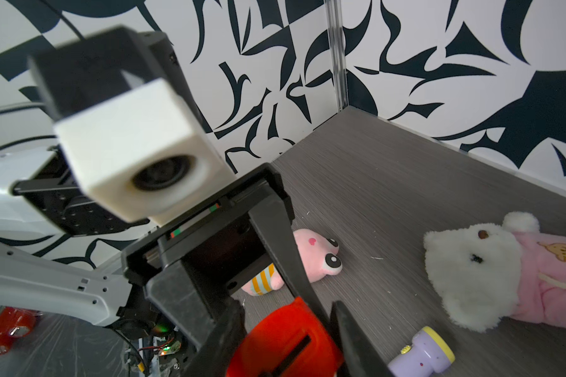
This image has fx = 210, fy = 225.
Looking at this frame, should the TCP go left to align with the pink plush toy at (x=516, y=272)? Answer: No
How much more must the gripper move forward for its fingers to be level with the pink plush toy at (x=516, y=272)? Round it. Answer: Around 0.13 m forward.
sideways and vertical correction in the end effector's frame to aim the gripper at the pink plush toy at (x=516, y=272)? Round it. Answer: It's 0.28 m right and 0.12 m down in the gripper's frame.
